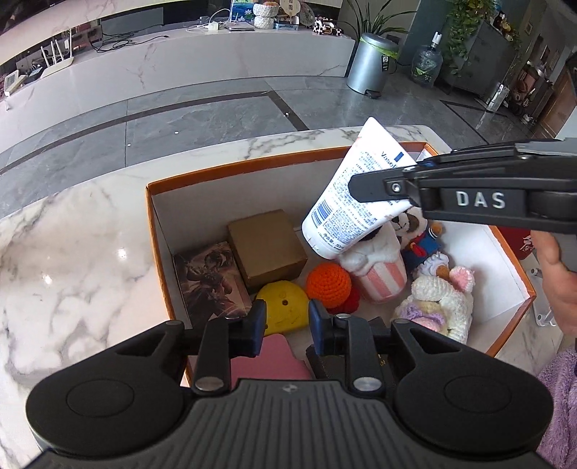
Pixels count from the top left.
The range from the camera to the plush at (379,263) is 9.3in.
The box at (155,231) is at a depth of 6.4in.
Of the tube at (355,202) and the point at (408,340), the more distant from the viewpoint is the tube at (355,202).
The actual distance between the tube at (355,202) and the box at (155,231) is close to 5.2in.
